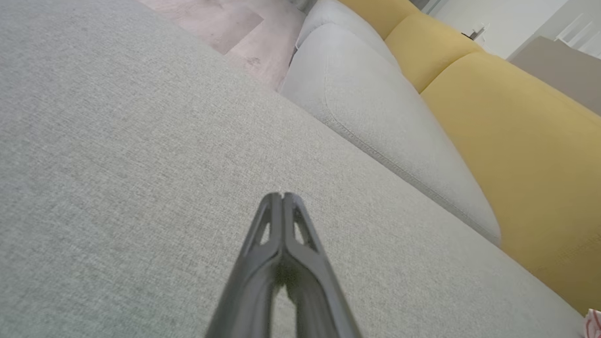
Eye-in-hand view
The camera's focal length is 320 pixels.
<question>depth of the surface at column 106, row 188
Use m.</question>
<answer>approximately 0.162 m</answer>
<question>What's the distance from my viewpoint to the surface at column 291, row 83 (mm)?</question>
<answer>approximately 950 mm</answer>
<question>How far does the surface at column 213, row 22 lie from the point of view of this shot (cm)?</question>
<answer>approximately 157.7 cm</answer>
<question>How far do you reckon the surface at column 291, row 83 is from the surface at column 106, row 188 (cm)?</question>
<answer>approximately 83.4 cm</answer>
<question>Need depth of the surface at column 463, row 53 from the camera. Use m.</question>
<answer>approximately 1.600 m</answer>
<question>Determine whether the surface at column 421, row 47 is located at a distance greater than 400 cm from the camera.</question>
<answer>no</answer>
